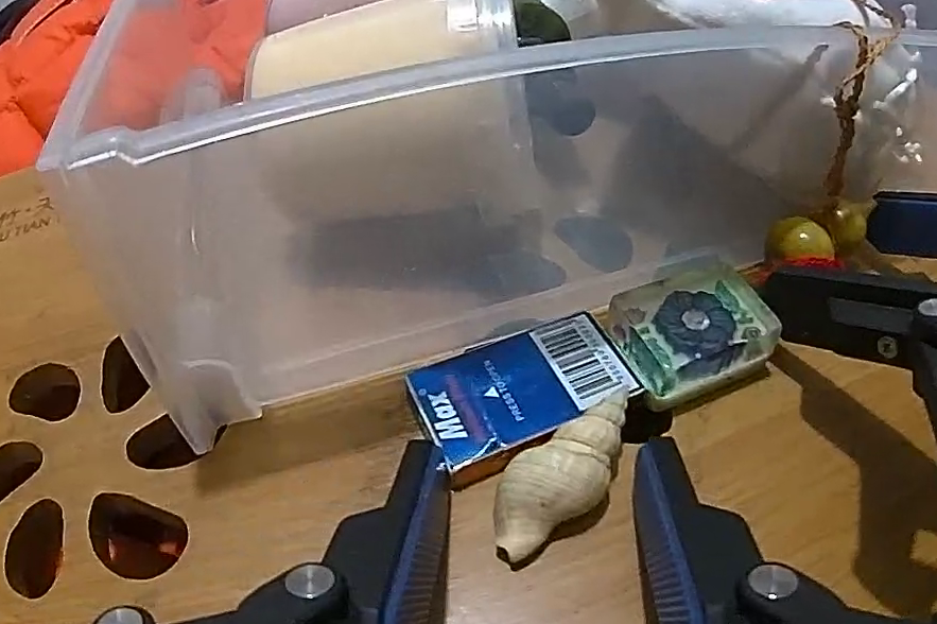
Is it accurate to tell a viewer of this photo that the cream jar sits on the right side of the dark flower located at [693, 328]?
Answer: No.
The dark flower located at [693, 328] is not as close as the cream jar to which side edge of the photo, right or left?
Answer: Left.
